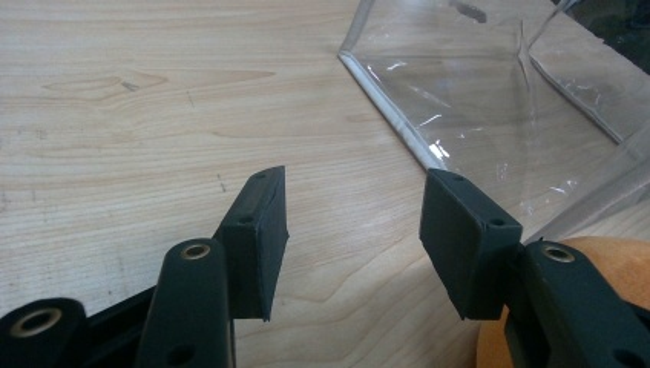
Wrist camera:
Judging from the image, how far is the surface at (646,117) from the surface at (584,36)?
roughly 0.201 metres

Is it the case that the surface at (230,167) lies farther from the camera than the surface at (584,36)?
no

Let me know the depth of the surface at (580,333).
roughly 0.048 metres

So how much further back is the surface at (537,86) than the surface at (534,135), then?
roughly 0.061 metres

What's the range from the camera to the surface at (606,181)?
roughly 0.144 metres

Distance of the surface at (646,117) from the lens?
roughly 0.375 metres

